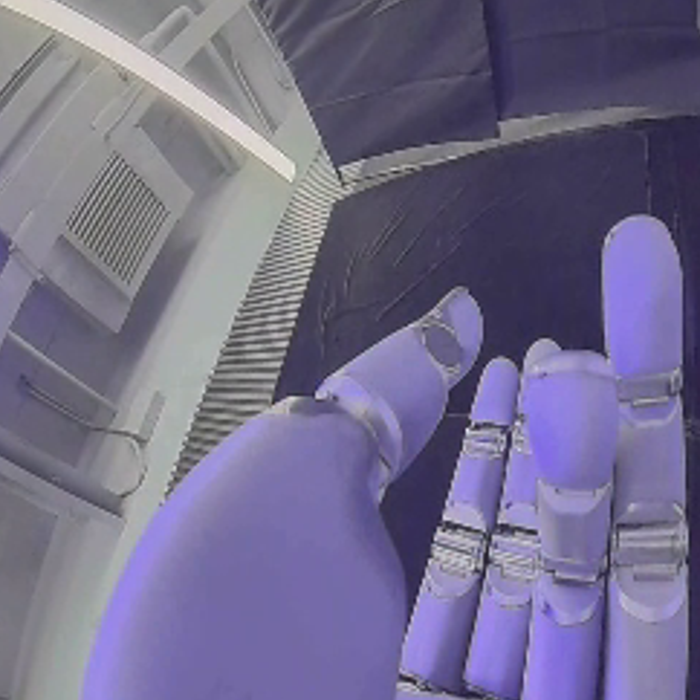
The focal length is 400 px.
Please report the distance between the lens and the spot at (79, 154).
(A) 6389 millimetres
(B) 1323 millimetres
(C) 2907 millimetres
B
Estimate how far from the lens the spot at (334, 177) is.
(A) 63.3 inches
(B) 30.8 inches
A
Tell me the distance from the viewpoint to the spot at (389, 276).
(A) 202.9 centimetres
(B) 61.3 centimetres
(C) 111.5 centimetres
C
